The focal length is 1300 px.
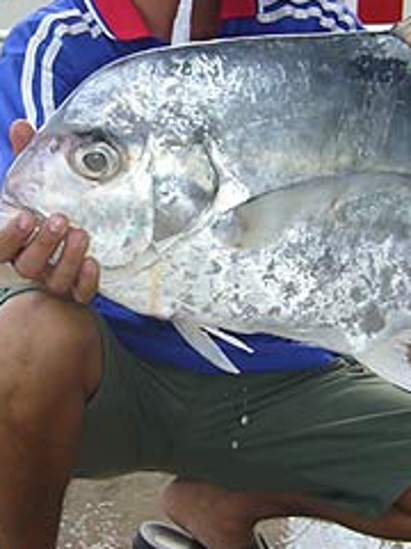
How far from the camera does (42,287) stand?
1894 millimetres

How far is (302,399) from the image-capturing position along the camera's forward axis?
213 cm

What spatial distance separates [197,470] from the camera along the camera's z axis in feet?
7.13

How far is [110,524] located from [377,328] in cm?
105

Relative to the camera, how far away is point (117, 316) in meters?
2.12

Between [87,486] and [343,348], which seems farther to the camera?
[87,486]

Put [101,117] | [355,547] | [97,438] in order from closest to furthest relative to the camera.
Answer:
[101,117]
[97,438]
[355,547]

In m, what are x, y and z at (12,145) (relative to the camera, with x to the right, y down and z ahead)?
(-0.28, -0.19, 1.86)

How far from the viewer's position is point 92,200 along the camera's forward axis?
5.47ft

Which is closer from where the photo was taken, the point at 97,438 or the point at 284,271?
the point at 284,271

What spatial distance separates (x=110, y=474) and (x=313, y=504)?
353mm

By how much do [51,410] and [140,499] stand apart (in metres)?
0.93

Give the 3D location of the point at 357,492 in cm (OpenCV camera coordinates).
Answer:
(24, 35, 209)

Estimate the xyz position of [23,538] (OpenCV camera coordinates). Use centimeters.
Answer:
(-28, 40, 200)

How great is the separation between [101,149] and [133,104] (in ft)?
0.25

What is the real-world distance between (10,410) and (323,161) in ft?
1.95

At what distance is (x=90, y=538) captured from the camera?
2.61m

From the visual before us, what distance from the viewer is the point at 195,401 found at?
2.10m

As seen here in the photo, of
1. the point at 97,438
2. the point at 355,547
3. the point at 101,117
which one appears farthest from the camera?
the point at 355,547

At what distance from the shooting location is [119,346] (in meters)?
2.07

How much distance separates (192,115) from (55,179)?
0.20 meters

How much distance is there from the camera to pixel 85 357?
194 centimetres

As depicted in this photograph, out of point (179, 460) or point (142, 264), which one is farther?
point (179, 460)
